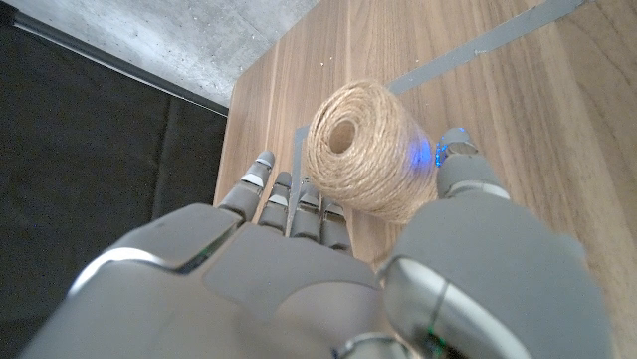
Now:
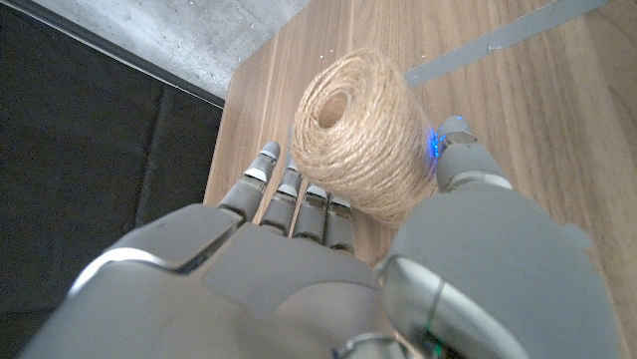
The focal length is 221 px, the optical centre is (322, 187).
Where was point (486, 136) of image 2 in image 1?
[476, 130]
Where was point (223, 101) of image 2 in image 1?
[226, 109]
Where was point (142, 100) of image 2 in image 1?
[151, 112]
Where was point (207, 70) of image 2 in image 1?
[210, 80]
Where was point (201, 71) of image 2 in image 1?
[204, 81]
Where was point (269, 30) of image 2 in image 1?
[269, 40]
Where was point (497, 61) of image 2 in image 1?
[482, 63]
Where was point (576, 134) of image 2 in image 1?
[552, 124]
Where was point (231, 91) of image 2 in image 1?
[234, 99]
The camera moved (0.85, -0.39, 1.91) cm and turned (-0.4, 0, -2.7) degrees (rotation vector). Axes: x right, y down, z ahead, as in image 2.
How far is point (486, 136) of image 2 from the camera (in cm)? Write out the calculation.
In image 1: (476, 130)
Lens distortion: small
With the camera's turn undone = (476, 130) rotated by (0.4, 0, 2.7) degrees = (479, 136)
Parallax in x = 479 - 486 = -7 px, too small to triangulate
Depth by eye ≈ 15.5 cm
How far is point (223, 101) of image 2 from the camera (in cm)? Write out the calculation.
In image 1: (226, 109)
Lens distortion: small, but non-square pixels can throw off triangulation
Depth by eye ≈ 53.4 cm
